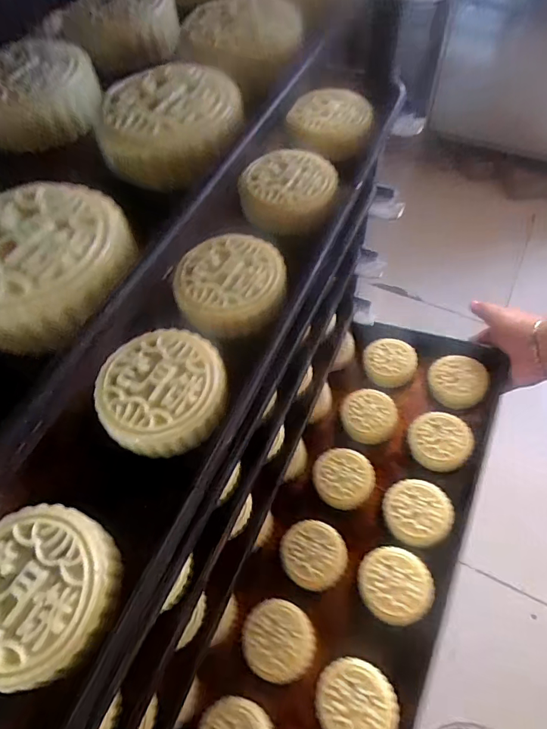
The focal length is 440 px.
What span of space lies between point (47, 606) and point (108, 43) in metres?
0.308

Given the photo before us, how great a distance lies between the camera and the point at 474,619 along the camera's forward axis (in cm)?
84.9

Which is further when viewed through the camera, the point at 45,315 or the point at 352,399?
the point at 352,399

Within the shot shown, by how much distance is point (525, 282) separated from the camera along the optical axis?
1550 millimetres

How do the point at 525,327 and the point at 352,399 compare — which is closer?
the point at 525,327

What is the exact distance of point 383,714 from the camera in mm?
403

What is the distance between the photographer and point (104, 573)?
195mm

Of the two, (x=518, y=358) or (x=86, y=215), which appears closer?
(x=86, y=215)

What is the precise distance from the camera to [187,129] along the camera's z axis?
0.199m

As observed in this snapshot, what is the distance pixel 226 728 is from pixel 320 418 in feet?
1.152

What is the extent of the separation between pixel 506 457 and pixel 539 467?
0.249 feet

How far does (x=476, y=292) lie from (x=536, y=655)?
1.099 metres

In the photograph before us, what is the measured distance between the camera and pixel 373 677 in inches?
16.63

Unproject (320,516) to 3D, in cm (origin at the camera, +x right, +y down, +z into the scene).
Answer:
(5.8, 18.8, 54.7)

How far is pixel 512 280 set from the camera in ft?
5.072

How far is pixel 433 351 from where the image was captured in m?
0.633

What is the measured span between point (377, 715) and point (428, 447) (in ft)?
0.898

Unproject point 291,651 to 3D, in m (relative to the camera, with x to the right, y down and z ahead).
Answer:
(0.018, 0.290, 0.448)

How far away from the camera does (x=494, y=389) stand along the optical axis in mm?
578

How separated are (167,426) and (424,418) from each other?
1.371 feet

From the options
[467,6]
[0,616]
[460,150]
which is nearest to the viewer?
[0,616]

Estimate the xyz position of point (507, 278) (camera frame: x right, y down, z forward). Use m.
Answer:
(0.811, -0.299, 1.539)

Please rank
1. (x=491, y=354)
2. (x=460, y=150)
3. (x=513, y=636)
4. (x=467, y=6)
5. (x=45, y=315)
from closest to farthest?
1. (x=45, y=315)
2. (x=491, y=354)
3. (x=513, y=636)
4. (x=460, y=150)
5. (x=467, y=6)
